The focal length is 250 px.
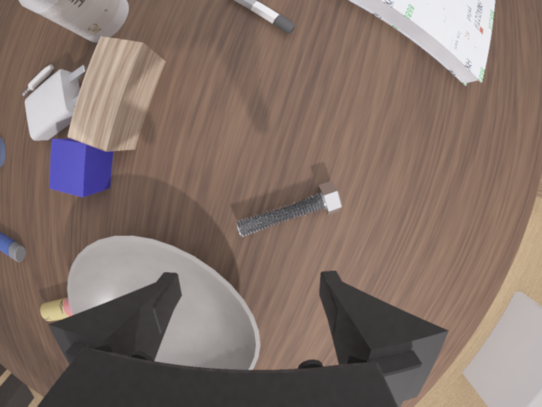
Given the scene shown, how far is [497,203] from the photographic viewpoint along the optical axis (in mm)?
182

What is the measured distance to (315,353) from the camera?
0.207 m

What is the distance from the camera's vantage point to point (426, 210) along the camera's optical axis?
0.588 ft

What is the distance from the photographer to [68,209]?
0.548 feet

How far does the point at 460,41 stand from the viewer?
0.128 m

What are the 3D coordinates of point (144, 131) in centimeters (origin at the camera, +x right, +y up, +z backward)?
(-9.0, 5.1, -15.7)

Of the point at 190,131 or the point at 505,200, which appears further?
the point at 505,200

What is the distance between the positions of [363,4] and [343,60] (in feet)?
0.178

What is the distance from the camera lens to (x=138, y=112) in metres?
0.143

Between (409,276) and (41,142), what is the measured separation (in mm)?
351

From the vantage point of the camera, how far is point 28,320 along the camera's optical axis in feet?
0.642

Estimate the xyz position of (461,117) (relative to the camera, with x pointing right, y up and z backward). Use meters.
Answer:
(0.162, 0.073, -0.163)

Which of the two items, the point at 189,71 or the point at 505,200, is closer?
the point at 189,71

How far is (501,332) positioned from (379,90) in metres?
2.033

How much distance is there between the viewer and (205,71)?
15.0 cm

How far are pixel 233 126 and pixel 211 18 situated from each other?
84 mm
